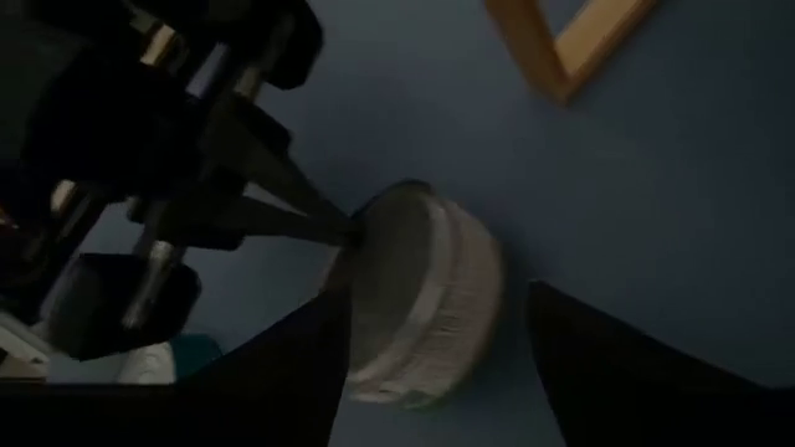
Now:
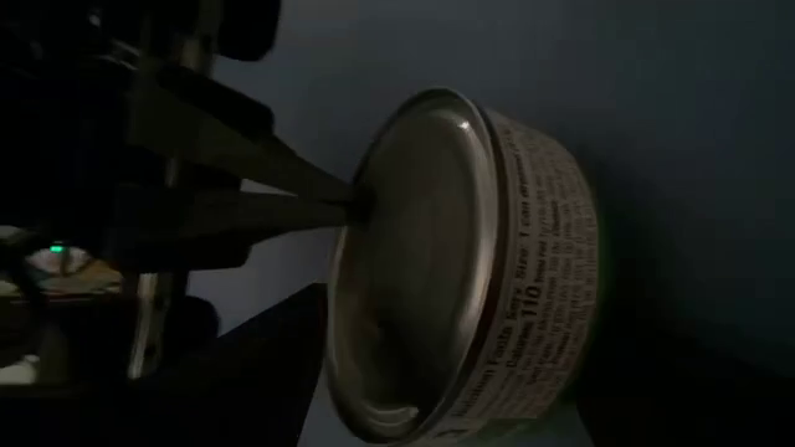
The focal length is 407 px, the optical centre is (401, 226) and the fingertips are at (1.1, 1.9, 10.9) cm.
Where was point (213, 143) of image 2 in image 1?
[259, 166]
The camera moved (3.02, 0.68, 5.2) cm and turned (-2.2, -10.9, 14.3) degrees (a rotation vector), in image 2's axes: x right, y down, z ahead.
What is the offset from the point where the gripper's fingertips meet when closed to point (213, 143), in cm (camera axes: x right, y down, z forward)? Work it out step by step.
Same point in image 1: (259, 166)
Lens distortion: small
Corrected for the turn = (259, 166) rotated by (2.2, 10.9, -14.3) degrees = (329, 179)
Disparity in x = 329 − 213 = 116 px
Pixels from centre = 329 − 401 = -72 px
Depth = (focal length × move right − pixels from centre × move ahead) ÷ disparity = (407 × 3.02 − (-72) × 5.2) ÷ 116 = (1229.14 − (-374.4)) ÷ 116 = 1603.54 ÷ 116 = 13.8 cm
Right of the camera = (x − centre x) × depth ÷ focal length = (213 − 401) × 13.8 ÷ 407 = -6.4 cm
Down from the camera = (y − centre y) × depth ÷ focal length = (143 − 226) × 13.8 ÷ 407 = -2.8 cm
From the fingertips = (right, down, depth) − fingertips = (-6.4, -2.8, 13.8) − (1.1, 1.9, 10.9) = (-7.5, -4.7, 2.9) cm
Between the fingers? no
